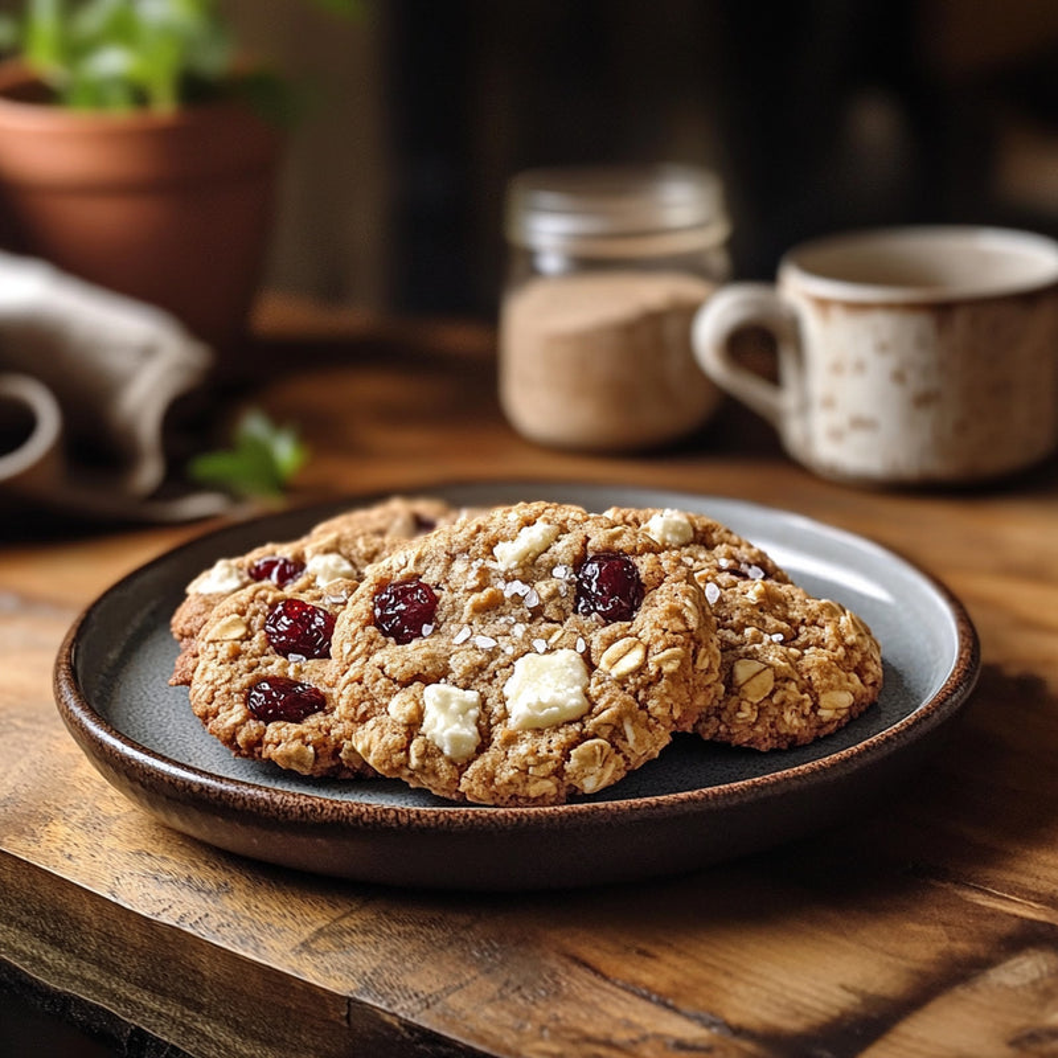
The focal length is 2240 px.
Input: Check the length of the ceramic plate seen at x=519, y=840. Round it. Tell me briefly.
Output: I'd put the ceramic plate seen at x=519, y=840 at 0.19 m.
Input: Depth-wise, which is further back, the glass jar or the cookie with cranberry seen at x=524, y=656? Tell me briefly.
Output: The glass jar is more distant.
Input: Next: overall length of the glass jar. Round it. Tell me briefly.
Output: It's about 0.10 m long.
